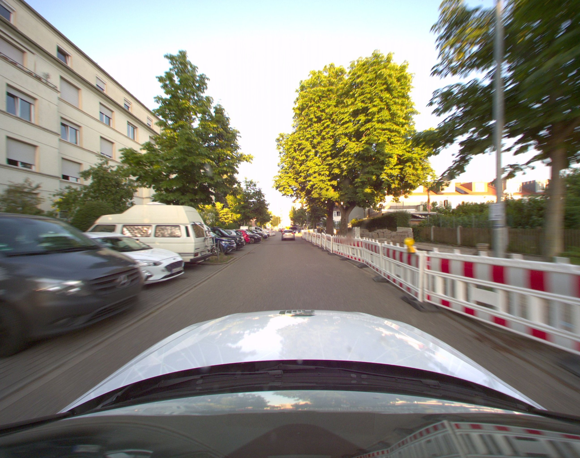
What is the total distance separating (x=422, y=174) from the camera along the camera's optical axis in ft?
51.8

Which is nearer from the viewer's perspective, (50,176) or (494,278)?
(494,278)

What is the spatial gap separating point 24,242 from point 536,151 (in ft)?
30.4

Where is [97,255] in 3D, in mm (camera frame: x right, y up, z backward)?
(-3346, -457, -3688)

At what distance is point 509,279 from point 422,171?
1507 cm

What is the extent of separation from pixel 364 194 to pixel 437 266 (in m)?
14.6

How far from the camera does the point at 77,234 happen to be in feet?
14.1

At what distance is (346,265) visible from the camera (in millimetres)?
8847

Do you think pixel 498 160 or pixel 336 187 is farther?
pixel 336 187

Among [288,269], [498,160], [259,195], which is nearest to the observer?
[498,160]

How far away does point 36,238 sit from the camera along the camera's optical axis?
4.34 m

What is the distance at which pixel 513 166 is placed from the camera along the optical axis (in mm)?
5086

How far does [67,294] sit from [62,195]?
1573cm

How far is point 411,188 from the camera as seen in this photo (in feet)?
59.3

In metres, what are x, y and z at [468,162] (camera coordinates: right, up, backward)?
(5.19, 1.90, -6.44)

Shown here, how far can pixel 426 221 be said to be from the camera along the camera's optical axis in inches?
642

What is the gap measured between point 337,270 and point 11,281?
7.22m

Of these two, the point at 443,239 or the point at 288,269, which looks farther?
the point at 443,239

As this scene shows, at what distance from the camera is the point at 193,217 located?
8535 mm

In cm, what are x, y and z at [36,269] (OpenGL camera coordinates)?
(-338, -54, -285)

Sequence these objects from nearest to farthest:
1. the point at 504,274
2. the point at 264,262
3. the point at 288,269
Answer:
the point at 504,274 → the point at 288,269 → the point at 264,262

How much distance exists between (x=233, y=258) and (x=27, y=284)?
27.3 ft

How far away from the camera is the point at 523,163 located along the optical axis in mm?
4683
